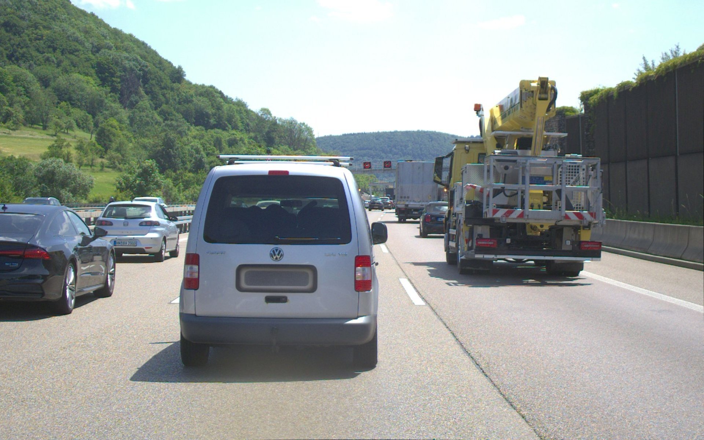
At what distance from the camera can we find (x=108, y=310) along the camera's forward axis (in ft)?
54.8

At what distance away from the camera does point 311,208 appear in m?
10.2

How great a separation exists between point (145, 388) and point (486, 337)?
191 inches

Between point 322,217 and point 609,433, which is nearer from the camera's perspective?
point 609,433

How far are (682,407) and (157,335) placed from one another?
6.44 metres

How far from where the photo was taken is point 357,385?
10109 millimetres

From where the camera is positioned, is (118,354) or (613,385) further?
(118,354)

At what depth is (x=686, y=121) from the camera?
38.9 m

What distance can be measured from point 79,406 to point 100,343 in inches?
150

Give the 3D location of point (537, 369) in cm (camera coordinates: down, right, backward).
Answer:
(136, 167, -1118)

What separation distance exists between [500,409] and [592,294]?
11359mm

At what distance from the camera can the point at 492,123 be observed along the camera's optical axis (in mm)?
28828

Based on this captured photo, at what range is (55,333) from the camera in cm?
1373

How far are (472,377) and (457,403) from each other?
4.53ft

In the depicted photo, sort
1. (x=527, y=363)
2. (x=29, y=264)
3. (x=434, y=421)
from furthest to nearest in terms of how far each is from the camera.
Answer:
(x=29, y=264) → (x=527, y=363) → (x=434, y=421)

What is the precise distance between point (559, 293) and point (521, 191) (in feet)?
12.9

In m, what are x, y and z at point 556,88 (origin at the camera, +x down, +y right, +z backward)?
(-2.28, 3.74, -22.70)

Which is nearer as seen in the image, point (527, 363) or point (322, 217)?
point (322, 217)

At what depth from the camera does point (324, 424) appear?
8440 millimetres

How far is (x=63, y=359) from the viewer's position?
1167 cm

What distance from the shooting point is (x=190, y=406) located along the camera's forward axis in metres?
9.11

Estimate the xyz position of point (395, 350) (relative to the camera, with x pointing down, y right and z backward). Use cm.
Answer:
(133, 45, -1244)

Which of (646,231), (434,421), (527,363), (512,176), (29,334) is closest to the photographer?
(434,421)
